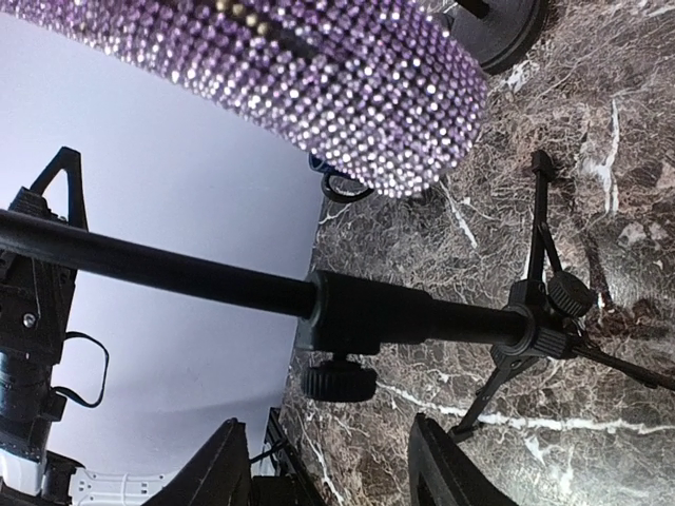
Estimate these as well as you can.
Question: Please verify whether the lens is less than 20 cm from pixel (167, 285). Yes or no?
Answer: yes

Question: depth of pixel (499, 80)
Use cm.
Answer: roughly 25.3 cm

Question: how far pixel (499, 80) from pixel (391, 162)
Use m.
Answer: roughly 0.264 m

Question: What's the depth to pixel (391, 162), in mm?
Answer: roughly 63 mm

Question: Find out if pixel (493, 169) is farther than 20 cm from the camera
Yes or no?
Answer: yes

